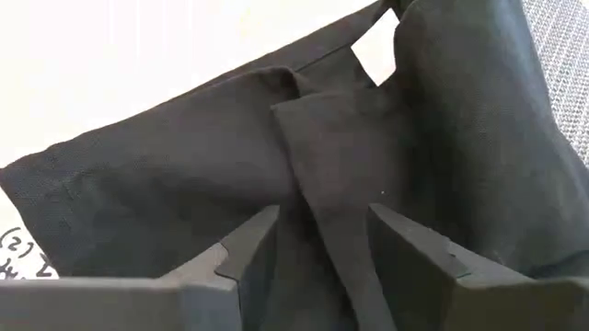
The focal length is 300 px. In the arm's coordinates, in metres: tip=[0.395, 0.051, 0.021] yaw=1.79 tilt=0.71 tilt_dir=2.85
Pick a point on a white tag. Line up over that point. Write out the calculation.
White tag: at (23, 260)
Spot straight below the gripper: (311, 222)
Offset right in the image: about -0.096 m
Offset up in the image: about -0.013 m
Image right, in the arm's axes = (cos(yaw), sin(yaw)) = (cos(1.79), sin(1.79)) = (-0.217, 0.976)
Image up, in the arm's axes = (-sin(yaw), cos(yaw)) = (-0.976, -0.217)
Move = offset right * image right + offset up * image up = -0.096 * (-0.217, 0.976) + (-0.013) * (-0.976, -0.217) = (0.034, -0.091) m
Goal = tip + move = (0.395, 0.051) + (0.034, -0.091) = (0.429, -0.040) m
Length of the move = sqrt(0.034^2 + (-0.091)^2) = 0.097 m
Already lined up (within 0.02 m)? 0.097 >= 0.02, so no
